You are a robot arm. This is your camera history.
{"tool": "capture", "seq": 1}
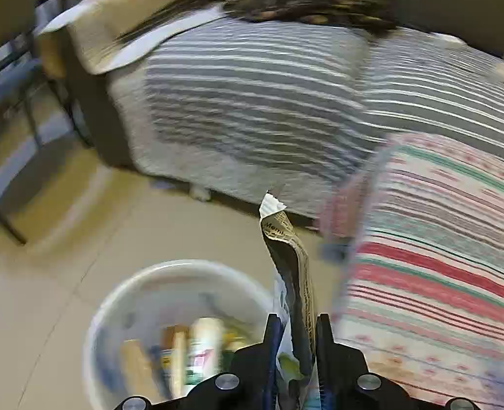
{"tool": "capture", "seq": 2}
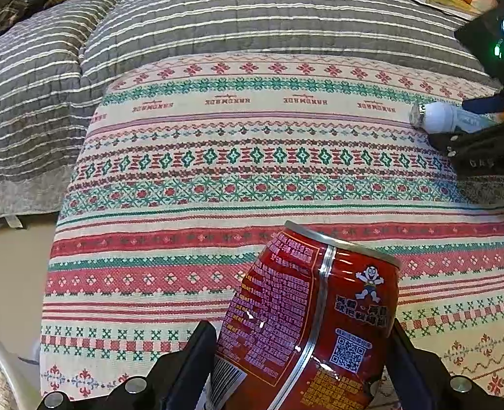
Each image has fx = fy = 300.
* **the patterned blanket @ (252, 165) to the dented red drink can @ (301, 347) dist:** 16cm
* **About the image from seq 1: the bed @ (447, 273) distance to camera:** 23cm
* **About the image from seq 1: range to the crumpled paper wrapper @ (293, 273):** 10cm
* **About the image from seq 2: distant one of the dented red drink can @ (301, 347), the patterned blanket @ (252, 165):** the patterned blanket
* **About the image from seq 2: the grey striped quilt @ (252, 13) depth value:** 31cm
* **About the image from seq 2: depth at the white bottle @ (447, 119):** 23cm
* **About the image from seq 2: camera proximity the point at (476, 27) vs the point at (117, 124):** the point at (476, 27)
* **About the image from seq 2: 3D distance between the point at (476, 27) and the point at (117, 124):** 29cm
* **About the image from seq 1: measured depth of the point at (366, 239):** 28cm
